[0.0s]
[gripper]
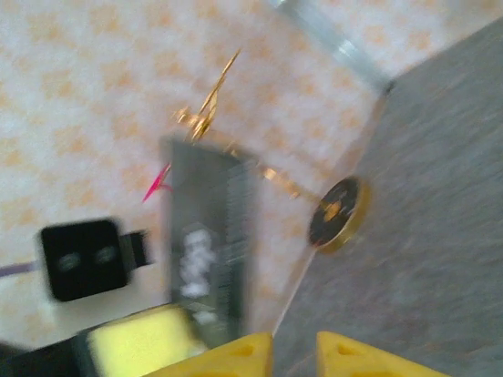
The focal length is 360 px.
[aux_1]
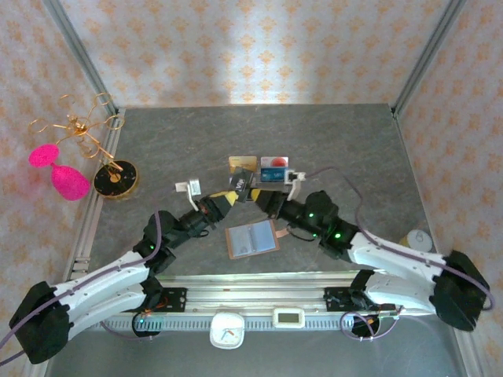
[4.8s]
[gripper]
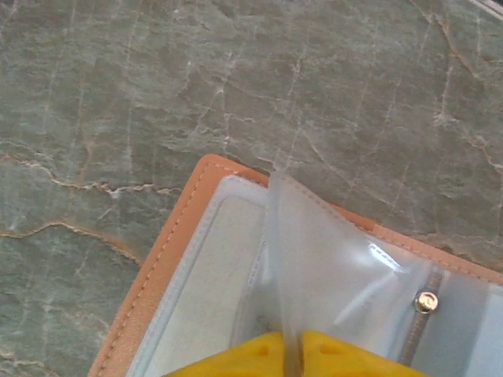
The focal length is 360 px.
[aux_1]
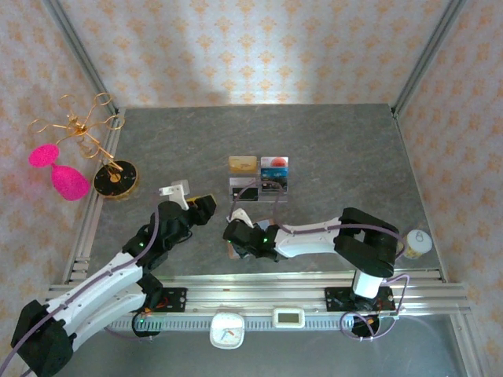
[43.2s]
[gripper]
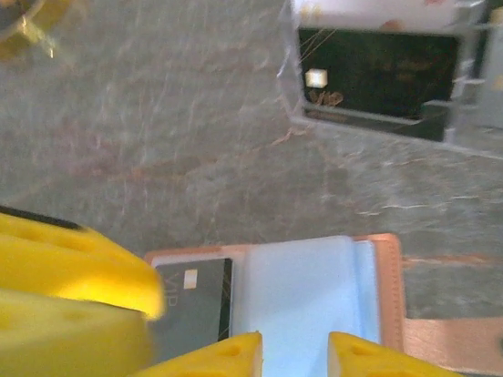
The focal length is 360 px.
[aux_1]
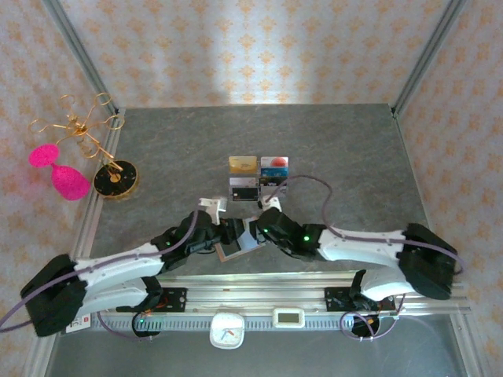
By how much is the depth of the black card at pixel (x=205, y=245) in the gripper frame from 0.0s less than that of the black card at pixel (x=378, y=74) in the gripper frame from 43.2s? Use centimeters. 7.3
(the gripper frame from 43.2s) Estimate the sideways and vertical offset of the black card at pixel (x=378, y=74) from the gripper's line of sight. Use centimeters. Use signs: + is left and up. [-4.3, 5.8]
